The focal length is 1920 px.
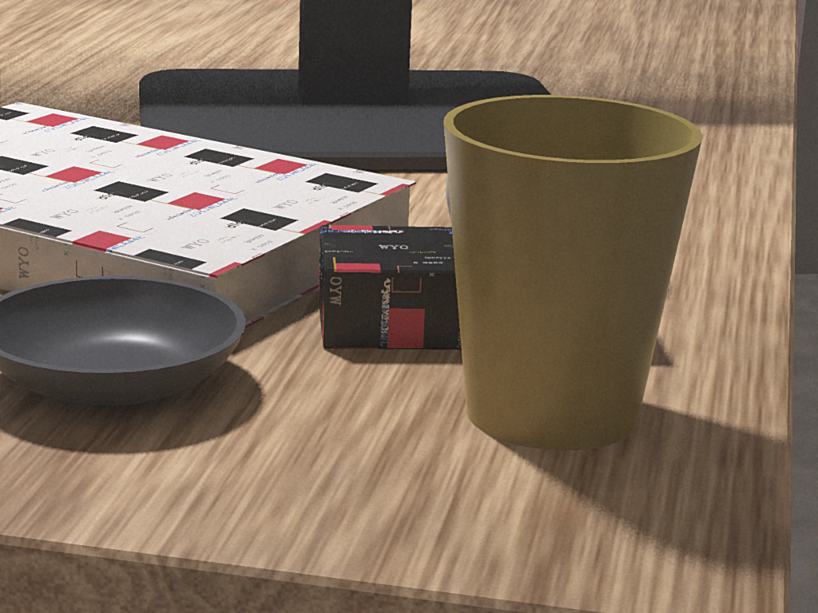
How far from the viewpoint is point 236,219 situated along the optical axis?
747mm

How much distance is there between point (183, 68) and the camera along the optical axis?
1.09m

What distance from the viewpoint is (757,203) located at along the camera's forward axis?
2.910ft

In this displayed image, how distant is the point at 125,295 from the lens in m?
0.69

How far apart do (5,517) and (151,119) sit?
41.6 centimetres

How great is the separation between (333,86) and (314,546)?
47.0 centimetres

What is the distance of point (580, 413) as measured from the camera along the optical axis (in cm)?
61.3

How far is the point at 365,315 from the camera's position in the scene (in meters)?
0.69

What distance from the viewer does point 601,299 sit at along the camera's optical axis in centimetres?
59.5

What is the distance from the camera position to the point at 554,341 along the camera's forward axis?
0.60 m

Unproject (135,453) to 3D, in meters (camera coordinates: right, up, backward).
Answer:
(-0.086, -0.046, -0.604)

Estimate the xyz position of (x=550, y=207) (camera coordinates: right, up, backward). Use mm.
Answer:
(43, 30, -581)

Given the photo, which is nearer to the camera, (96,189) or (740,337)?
(740,337)

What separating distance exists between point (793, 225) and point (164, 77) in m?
0.36

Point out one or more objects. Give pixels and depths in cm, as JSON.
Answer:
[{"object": "cup", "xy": [563, 259], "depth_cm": 58.8}, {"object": "monitor", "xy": [331, 94], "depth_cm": 98.4}]

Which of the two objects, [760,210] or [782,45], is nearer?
[760,210]

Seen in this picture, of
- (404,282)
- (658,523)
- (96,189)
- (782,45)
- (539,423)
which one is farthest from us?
(782,45)

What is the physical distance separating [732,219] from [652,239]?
27.8 cm
